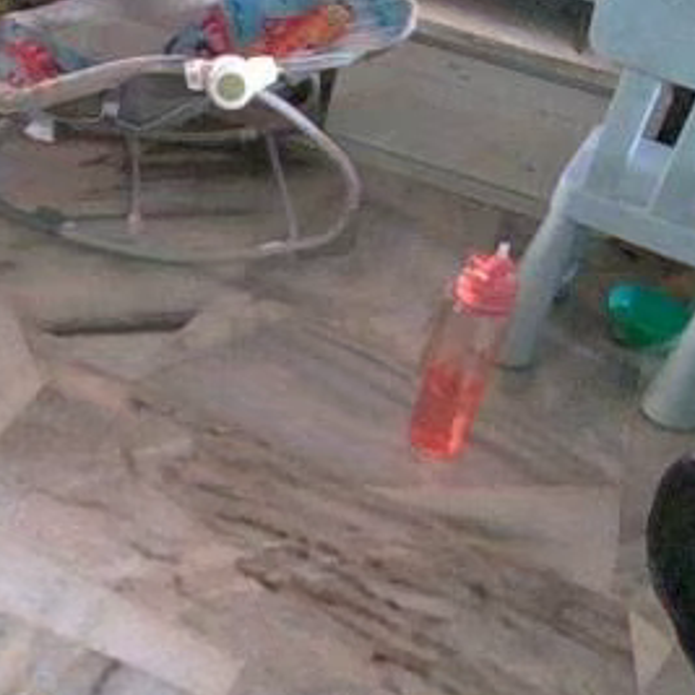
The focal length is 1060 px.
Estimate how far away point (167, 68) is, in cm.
145.9
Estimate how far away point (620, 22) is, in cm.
121.9
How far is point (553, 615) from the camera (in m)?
1.148
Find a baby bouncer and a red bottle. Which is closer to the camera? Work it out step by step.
Baby bouncer: at (196, 63), depth ≈ 144.0 cm
Red bottle: at (467, 331), depth ≈ 123.0 cm
Comparison: 123.0 < 144.0
Closer to the camera: red bottle
